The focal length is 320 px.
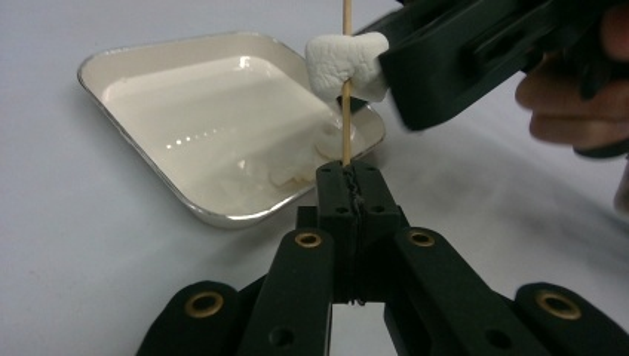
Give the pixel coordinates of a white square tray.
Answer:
(134,149)

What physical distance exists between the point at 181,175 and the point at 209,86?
8.7 centimetres

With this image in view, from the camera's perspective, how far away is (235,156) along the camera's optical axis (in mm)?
192

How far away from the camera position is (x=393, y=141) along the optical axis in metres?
0.249

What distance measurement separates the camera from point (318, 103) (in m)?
0.252

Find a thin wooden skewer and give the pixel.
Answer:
[344,126]

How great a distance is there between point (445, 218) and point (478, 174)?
2.66 inches

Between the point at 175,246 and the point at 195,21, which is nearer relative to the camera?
the point at 175,246

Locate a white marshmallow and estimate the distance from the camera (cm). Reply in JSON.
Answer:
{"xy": [341, 63], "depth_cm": 10.4}

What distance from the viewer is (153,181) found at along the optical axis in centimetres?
16.6

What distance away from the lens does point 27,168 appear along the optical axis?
152mm

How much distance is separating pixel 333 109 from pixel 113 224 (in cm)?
16.5

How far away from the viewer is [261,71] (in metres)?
0.263

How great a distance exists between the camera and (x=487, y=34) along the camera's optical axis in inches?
3.32

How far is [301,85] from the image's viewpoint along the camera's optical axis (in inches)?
10.24

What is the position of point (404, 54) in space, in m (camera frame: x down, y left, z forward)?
(-0.032, -0.023, 0.083)

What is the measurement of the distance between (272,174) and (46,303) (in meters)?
0.114

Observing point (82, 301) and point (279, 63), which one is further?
point (279, 63)

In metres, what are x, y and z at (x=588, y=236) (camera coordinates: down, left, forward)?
(0.043, -0.200, 0.234)

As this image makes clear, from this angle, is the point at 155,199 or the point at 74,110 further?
the point at 74,110
